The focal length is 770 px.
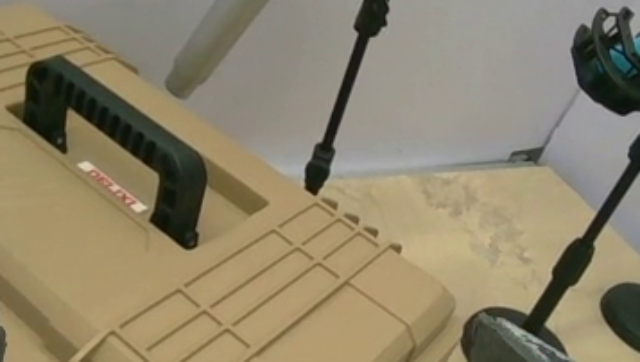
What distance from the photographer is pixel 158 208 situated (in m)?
0.440

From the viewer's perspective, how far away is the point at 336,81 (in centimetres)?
87.3

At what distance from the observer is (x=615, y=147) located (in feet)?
3.422

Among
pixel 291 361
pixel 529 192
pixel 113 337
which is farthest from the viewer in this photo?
pixel 529 192

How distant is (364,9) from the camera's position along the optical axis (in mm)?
592

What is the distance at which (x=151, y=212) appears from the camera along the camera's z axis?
447 mm

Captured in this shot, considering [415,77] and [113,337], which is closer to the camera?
[113,337]

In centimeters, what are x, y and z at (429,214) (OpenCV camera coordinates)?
(12.8, 4.0, 92.5)

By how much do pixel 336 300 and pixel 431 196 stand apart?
53.7cm

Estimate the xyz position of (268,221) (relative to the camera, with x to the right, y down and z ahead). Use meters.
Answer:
(-0.033, 0.025, 0.472)

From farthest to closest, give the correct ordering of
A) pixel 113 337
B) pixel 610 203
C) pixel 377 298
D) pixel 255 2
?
1. pixel 610 203
2. pixel 255 2
3. pixel 377 298
4. pixel 113 337

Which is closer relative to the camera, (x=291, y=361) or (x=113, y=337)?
(x=113, y=337)

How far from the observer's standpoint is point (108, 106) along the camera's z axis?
0.439m

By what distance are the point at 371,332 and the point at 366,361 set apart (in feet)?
0.071

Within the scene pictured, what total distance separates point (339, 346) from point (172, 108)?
0.228 meters

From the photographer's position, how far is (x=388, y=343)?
1.386ft

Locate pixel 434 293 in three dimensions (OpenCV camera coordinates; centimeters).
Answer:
(6.8, 6.8, 46.7)

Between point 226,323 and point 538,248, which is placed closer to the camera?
point 226,323

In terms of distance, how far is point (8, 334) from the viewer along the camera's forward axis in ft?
1.263

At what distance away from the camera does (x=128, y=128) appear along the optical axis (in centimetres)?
43.5

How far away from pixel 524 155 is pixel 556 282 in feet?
1.486

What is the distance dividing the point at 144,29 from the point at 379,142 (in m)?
0.354

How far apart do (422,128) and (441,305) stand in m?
0.544
